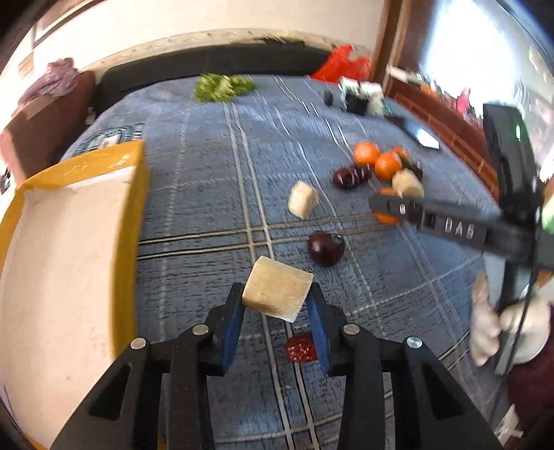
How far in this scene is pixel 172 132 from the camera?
0.895 feet

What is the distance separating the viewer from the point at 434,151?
34.9 centimetres

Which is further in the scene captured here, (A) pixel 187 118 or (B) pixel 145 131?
(A) pixel 187 118

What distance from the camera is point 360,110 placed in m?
0.378

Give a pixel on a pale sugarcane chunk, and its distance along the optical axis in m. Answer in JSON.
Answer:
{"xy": [277, 293], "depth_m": 0.104}

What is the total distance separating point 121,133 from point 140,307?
0.326 metres

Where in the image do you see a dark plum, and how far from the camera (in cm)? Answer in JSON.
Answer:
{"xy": [325, 248], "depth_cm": 14.8}

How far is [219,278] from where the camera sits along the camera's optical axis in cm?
15.0

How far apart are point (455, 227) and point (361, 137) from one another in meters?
0.267

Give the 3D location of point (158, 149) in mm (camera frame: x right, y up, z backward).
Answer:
(-165, 117, -250)

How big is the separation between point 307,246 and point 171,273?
107 mm

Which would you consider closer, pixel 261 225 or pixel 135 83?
pixel 261 225

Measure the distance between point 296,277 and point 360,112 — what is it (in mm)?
431

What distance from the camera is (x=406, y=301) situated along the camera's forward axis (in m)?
0.149

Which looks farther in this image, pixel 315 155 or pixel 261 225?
pixel 315 155

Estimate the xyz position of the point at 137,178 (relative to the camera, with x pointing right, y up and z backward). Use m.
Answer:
(-0.127, 0.050, -0.162)

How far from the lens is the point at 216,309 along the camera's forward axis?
0.305 ft

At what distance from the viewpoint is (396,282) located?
0.160 metres

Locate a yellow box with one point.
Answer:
(69, 242)

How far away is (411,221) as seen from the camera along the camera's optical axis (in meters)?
0.141

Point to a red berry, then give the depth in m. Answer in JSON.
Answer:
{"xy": [300, 348], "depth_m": 0.112}
